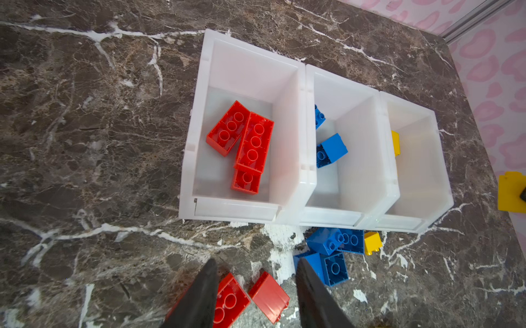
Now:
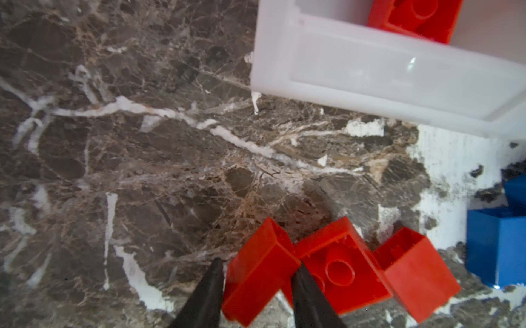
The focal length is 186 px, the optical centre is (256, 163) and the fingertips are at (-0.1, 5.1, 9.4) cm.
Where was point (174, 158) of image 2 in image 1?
[135, 254]
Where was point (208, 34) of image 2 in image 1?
[158, 187]
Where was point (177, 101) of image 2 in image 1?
[139, 222]
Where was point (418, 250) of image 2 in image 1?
[266, 282]
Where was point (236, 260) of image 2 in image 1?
[171, 311]
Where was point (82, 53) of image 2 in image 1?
[83, 202]
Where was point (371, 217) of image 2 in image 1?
[248, 269]
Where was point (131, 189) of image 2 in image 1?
[104, 279]
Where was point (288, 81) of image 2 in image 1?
[193, 216]
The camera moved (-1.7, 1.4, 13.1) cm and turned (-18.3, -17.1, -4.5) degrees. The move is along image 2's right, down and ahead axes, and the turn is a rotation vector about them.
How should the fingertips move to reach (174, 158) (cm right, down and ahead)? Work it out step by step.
Same point in image 1: (135, 254)
Lens distortion: small
Without the rotation = (135, 254) rotated by (18.3, 17.1, 4.5) degrees = (206, 176)
Disparity in x = 206 − 174 = 32 px
Pixels from centre = 206 − 256 = -50 px
Depth = (focal length × move right − pixels from centre × move ahead) / disparity = (186 × (-1.7) − (-50) × 13.1) / 32 = (-316.2 − (-655)) / 32 = 338.8 / 32 = 10.6 cm
Right of the camera = (x − centre x) × depth / focal length = (174 − 256) × 10.6 / 186 = -4.7 cm
Down from the camera = (y − centre y) × depth / focal length = (158 − 163) × 10.6 / 186 = -0.3 cm
From the fingertips = (right, down, depth) − fingertips = (-4.7, -0.3, 10.6) − (-0.1, 5.1, 9.4) = (-4.6, -5.4, 1.2) cm
Is that point where the fingertips would close? no
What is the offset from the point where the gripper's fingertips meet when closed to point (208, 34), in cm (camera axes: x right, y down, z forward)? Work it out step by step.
Same point in image 1: (158, 187)
Lens distortion: small, but non-square pixels can throw off triangulation
Depth by eye ≈ 10.3 cm
Right of the camera ≈ -2.7 cm
Down from the camera ≈ -6.7 cm
From the fingertips = (right, down, depth) − fingertips = (-2.7, -6.7, 10.3) − (-0.1, 5.1, 9.4) = (-2.6, -11.8, 0.9) cm
Is that point where the fingertips would close? no
